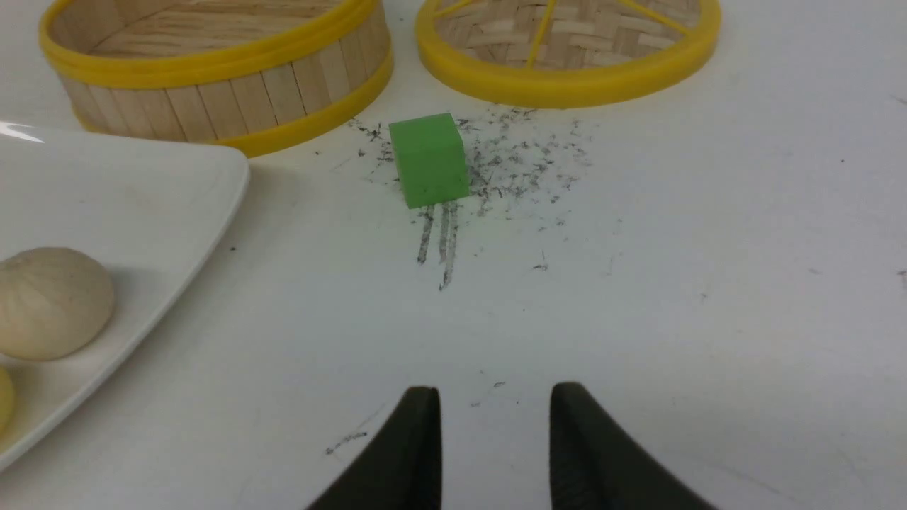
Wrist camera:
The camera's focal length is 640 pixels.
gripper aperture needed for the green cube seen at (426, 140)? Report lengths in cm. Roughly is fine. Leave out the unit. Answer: 4
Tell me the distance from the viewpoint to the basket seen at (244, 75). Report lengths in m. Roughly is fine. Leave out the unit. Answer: 0.37
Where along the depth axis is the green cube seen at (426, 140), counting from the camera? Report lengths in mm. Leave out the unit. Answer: 336
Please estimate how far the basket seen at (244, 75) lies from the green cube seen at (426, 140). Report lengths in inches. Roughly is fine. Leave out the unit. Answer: 5
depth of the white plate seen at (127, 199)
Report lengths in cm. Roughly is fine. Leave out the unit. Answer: 37
